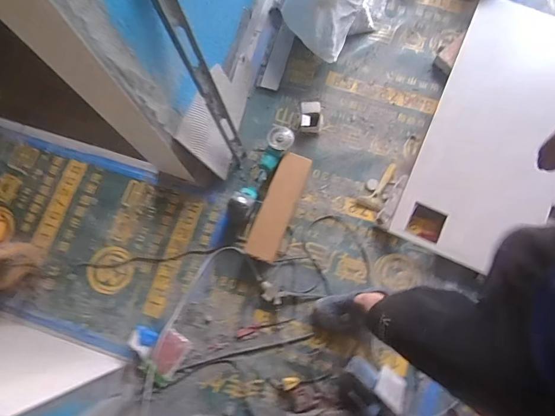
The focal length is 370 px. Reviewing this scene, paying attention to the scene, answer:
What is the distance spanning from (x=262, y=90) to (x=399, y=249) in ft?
2.635

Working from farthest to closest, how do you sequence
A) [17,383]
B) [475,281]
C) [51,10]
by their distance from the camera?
[475,281], [17,383], [51,10]

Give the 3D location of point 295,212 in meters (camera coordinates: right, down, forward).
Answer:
(0.067, 0.016, 1.359)

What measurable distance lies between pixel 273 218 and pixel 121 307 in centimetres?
62.1

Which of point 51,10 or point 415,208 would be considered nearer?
point 51,10

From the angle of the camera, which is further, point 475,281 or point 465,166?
point 465,166

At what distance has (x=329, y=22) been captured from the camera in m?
1.350

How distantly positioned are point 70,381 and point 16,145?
938 mm

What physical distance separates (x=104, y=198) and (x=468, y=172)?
4.575ft

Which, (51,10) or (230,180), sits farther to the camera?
(230,180)

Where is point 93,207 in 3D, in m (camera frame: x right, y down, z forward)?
(-0.692, -0.003, 1.378)

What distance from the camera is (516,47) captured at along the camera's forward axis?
148.0 cm

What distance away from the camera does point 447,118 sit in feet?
4.783

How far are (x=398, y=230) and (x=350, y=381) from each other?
529 mm

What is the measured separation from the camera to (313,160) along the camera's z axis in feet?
4.562

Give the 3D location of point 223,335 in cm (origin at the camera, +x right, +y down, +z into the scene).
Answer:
(-18.8, 44.2, 127.3)

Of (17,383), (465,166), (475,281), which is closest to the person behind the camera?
(17,383)

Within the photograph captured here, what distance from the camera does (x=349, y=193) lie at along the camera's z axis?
137.9 cm

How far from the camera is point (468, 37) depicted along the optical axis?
57.56 inches

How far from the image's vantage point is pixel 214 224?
1357 millimetres

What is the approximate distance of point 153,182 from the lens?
54.69 inches

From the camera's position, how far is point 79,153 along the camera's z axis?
1430mm

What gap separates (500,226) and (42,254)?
1.707m
